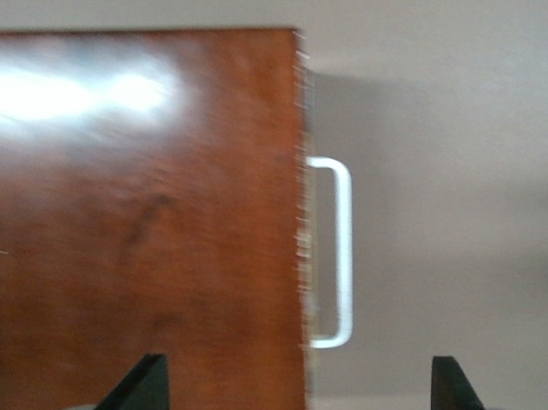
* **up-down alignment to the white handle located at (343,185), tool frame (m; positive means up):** +0.060
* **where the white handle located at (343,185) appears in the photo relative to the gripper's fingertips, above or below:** above
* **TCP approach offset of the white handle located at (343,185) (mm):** 373
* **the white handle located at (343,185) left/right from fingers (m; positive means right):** +0.028
